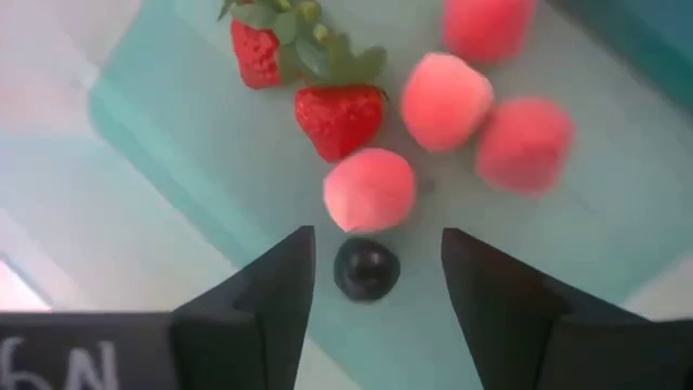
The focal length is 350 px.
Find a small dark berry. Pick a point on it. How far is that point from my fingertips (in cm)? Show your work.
Where the fingertips would meet: pixel (382, 256), depth: about 10.9 cm
Small dark berry: pixel (366, 269), depth: about 13.6 cm
Ahead = object depth - fingertip depth = 13.6 - 10.9 = 2.7 cm
Right of the fingertips: about -0.3 cm
Down from the fingertips: about 0.9 cm
Distance = sqrt(ahead^2 + right^2 + down^2) = sqrt(2.7^2 + (-0.3)^2 + 0.9^2) = 2.9 cm
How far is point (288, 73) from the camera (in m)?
0.132
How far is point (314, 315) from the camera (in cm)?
16.5
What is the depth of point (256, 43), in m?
0.126
